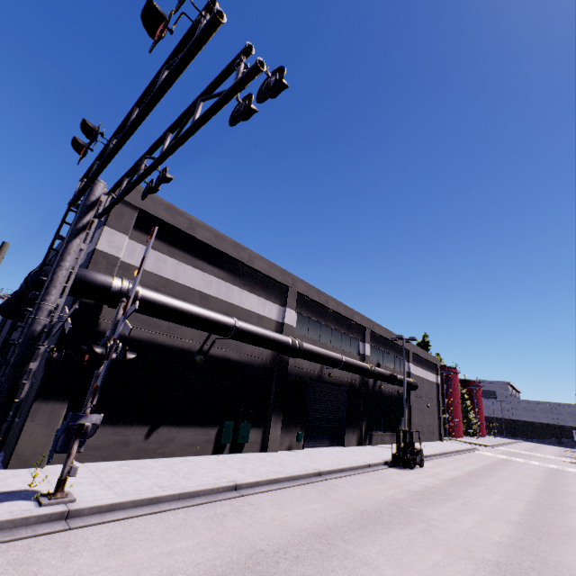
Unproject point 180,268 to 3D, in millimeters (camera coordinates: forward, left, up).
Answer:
(13953, 5211, 937)

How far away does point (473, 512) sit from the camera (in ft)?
37.0

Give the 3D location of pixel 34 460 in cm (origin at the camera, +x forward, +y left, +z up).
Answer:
(904, 795, -541)

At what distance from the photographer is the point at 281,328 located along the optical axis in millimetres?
18531

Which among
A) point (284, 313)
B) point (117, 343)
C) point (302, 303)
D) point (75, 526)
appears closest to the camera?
point (75, 526)

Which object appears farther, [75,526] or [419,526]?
[419,526]

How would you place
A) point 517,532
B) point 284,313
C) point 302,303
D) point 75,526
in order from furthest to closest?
1. point 302,303
2. point 284,313
3. point 517,532
4. point 75,526

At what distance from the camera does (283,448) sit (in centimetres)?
1730

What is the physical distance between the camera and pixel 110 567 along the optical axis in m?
5.31

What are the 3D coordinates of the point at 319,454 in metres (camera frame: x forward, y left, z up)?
(17.44, -1.88, -10.11)

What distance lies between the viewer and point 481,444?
4284 cm

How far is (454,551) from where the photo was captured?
7.78 metres

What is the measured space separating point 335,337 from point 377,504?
13345mm

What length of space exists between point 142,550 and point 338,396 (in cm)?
1859

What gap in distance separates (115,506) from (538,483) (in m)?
25.2

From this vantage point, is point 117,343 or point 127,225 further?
point 127,225

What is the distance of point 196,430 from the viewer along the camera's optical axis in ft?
43.9

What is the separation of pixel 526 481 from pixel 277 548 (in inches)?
846

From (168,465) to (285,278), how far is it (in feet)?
39.1

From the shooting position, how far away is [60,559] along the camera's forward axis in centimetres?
535

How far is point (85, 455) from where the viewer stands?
10.2 m

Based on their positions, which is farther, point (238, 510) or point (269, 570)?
point (238, 510)

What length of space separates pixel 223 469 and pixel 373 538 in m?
6.23
